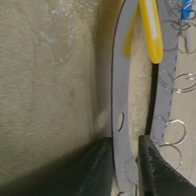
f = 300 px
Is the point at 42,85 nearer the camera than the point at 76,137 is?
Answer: Yes.
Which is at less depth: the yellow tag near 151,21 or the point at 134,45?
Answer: yellow tag near 151,21
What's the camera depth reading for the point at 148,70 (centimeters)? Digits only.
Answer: 17.6
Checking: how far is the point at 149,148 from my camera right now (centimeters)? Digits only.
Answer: 11.9
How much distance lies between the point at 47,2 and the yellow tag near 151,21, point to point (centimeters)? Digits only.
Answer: 5.2
